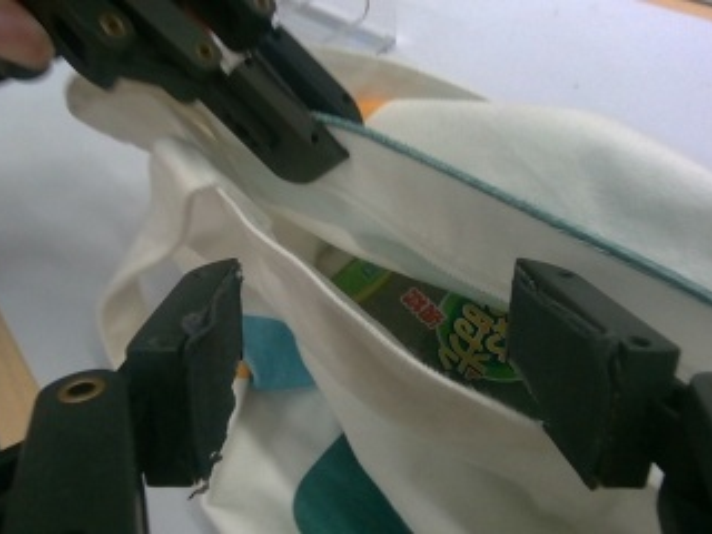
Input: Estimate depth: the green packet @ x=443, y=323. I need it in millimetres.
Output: 214 millimetres
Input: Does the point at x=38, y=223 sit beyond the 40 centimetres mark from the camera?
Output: No
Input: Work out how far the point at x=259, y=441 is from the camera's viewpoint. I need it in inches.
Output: 7.8 inches
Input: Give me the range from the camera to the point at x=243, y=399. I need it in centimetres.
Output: 20.9 centimetres
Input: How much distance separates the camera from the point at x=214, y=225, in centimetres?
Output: 15.5 centimetres
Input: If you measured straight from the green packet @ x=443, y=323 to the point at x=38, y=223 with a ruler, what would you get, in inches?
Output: 10.4 inches
